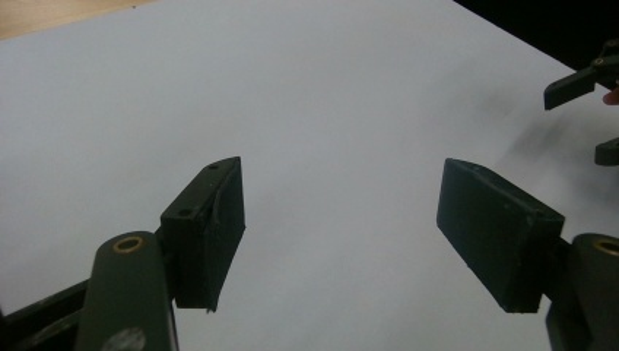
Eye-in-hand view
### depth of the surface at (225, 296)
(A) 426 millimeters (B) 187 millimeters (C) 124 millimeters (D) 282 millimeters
B

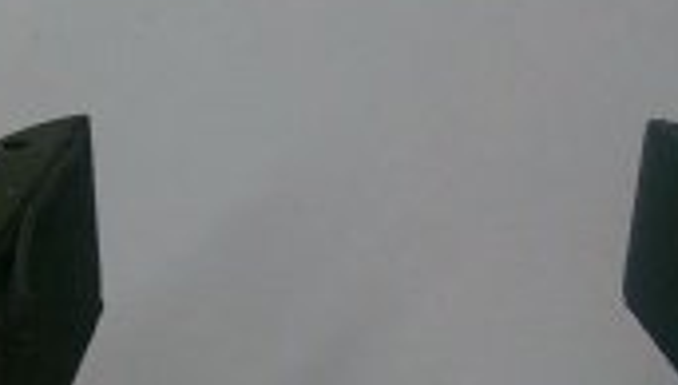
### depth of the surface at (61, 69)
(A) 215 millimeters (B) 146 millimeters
A

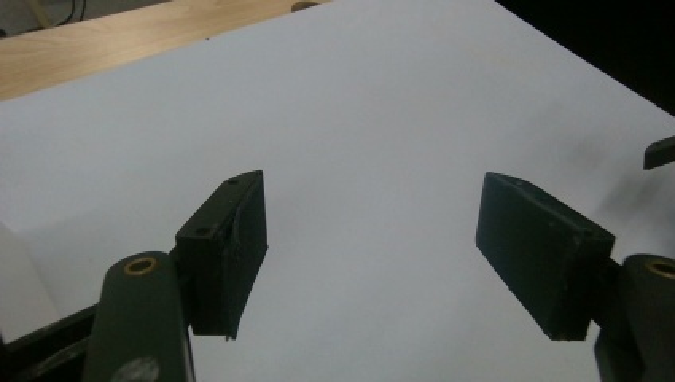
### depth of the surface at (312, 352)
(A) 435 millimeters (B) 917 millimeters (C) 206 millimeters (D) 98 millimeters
C

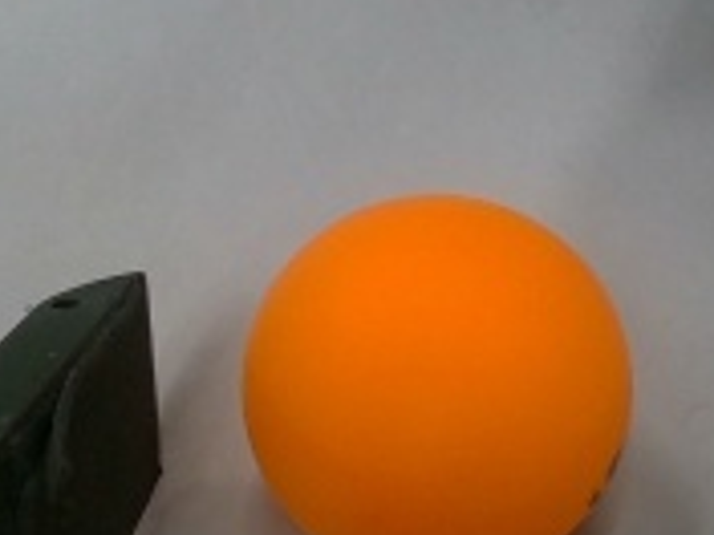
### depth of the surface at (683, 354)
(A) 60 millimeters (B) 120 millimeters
B

